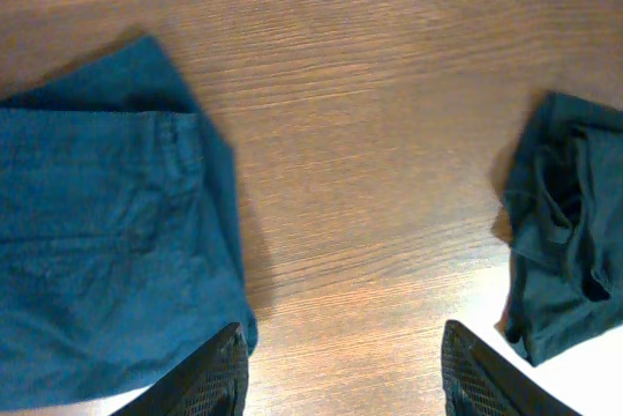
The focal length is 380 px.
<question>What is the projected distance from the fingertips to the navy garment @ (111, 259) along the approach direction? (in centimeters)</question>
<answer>17.5 cm.</answer>
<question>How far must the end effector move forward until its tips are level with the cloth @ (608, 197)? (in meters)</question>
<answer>0.224 m ahead.</answer>
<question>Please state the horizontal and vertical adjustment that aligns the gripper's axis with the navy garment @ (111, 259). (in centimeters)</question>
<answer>You'd move 18.6 cm left and 9.3 cm down.</answer>
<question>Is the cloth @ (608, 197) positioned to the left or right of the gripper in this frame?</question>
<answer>Hmm, right.</answer>
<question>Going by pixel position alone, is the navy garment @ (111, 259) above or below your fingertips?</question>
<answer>The navy garment @ (111, 259) appears above the fingertips in the image.</answer>
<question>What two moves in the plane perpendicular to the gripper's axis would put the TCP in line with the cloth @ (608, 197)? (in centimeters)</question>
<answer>The gripper should go 22.7 cm right and 6.1 cm down.</answer>
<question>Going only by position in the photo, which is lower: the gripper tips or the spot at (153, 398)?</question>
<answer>In the photo, the spot at (153, 398) appears lower than the gripper tips.</answer>
